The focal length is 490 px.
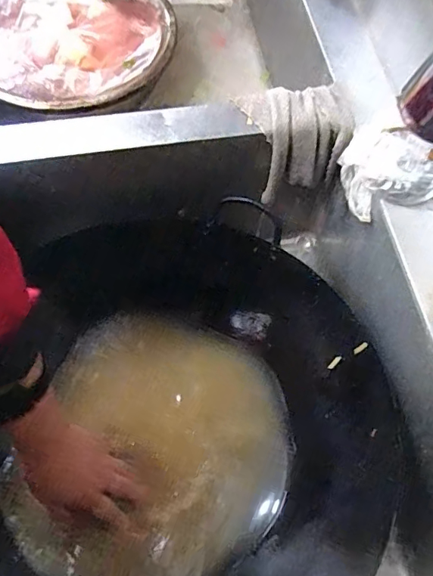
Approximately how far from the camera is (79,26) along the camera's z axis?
2.738ft

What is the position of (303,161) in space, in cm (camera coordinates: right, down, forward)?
(10.1, -14.3, 55.7)

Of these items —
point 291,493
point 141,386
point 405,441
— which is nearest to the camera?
point 405,441

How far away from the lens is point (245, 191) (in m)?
0.589

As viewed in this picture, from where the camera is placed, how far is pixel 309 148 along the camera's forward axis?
55.5 centimetres

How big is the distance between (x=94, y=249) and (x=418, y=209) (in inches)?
15.17

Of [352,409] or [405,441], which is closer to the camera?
[405,441]

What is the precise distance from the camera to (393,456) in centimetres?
51.6

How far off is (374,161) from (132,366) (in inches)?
15.12

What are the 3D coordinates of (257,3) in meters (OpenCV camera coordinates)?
(0.085, -0.560, 0.975)

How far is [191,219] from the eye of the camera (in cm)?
61.7

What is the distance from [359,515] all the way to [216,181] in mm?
406

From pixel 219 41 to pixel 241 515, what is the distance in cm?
86.0

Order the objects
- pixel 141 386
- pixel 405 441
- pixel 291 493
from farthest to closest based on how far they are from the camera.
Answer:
pixel 141 386 → pixel 291 493 → pixel 405 441

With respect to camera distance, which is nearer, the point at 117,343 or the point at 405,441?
the point at 405,441

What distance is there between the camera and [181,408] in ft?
2.053

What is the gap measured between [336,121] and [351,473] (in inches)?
15.71

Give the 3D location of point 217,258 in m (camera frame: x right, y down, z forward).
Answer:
(0.004, -0.036, 0.628)

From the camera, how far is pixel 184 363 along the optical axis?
639mm

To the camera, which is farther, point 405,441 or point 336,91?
point 336,91

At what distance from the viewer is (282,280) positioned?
612 mm

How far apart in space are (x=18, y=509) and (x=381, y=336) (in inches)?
17.47

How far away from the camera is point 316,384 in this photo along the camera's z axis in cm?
59.3
